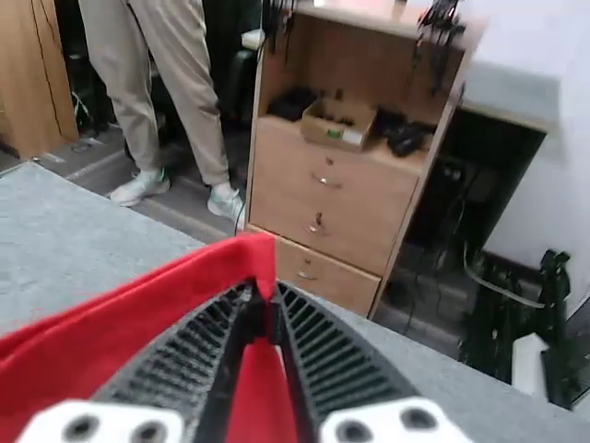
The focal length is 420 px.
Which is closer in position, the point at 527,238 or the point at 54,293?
the point at 54,293

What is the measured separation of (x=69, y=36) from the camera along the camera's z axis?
5.881 ft

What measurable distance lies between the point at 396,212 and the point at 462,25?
0.46m

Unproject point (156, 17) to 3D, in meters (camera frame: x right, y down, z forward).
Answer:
(-0.381, -0.565, 1.203)

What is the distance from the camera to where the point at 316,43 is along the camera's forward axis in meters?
1.13

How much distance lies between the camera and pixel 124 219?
623mm

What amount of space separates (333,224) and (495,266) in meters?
0.61

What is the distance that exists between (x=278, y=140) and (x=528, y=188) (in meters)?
0.75

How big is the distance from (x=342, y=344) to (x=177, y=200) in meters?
1.71

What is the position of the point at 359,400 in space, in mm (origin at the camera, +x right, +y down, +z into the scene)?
(14, 37, 85)

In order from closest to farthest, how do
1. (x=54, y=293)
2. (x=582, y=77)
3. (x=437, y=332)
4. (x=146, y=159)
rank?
(x=54, y=293) → (x=582, y=77) → (x=437, y=332) → (x=146, y=159)

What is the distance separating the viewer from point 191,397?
0.277 ft

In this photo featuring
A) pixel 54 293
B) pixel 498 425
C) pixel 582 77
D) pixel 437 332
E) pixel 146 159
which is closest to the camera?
pixel 498 425

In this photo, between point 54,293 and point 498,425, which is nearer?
point 498,425

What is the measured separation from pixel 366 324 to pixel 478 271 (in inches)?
41.94

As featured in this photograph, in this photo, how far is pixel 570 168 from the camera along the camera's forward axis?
115.2 cm

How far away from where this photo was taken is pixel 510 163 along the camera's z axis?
1273 mm

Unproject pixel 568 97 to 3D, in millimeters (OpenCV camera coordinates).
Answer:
(722, -307, 1086)

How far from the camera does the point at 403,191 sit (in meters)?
1.06

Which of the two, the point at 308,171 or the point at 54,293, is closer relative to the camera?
the point at 54,293

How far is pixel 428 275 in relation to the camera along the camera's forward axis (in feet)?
4.88

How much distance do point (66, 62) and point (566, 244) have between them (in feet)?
6.65

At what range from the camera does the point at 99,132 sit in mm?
2069
